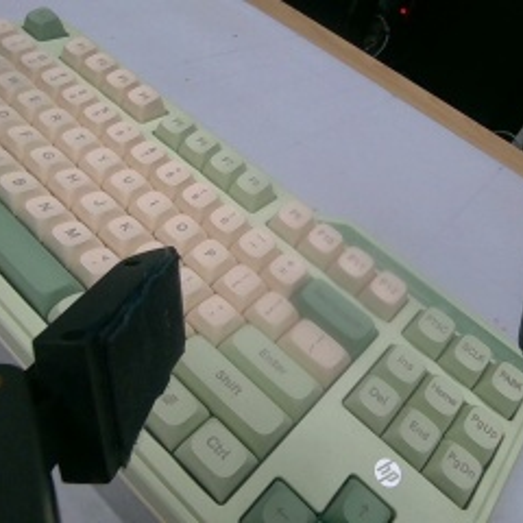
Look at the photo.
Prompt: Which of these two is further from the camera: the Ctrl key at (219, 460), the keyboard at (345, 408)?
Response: The keyboard

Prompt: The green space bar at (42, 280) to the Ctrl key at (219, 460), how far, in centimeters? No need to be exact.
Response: 10 centimeters

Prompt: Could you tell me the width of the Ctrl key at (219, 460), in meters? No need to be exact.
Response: 0.02 meters

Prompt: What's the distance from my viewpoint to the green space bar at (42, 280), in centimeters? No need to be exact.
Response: 18 centimeters

